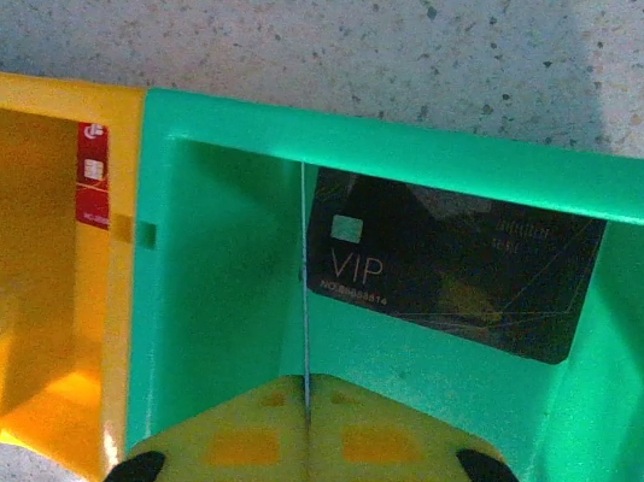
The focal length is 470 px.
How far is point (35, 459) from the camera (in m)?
0.291
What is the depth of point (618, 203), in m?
0.074
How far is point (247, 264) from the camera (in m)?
0.150
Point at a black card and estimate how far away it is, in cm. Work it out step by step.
Pixel: (484, 270)
Edges: (308, 238), (585, 293)
Size in pixels = √((585 - 308)² + (293 - 238)²) = 282 px
Real size ≈ 9.0 cm
Depth = focal length · real size / size in pixels = 470 · 9.0 / 282 = 15.0 cm
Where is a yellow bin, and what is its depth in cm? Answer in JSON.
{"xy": [23, 270], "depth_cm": 21.4}
